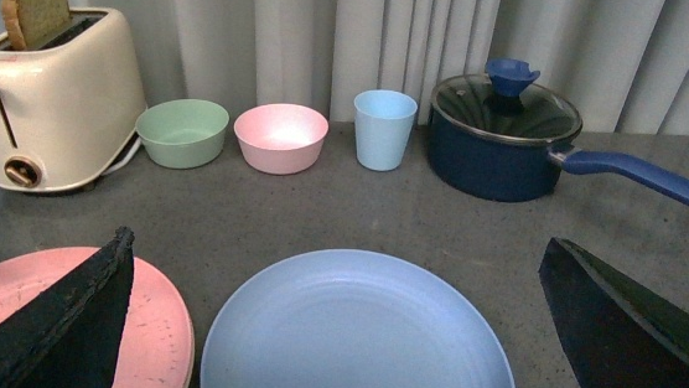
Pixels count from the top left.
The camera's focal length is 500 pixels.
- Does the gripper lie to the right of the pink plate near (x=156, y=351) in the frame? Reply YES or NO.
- YES
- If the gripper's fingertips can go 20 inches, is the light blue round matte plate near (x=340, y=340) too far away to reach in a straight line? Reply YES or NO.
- NO
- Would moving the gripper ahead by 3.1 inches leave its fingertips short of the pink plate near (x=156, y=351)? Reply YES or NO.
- YES
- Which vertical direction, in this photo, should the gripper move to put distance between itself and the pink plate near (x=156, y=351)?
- Up
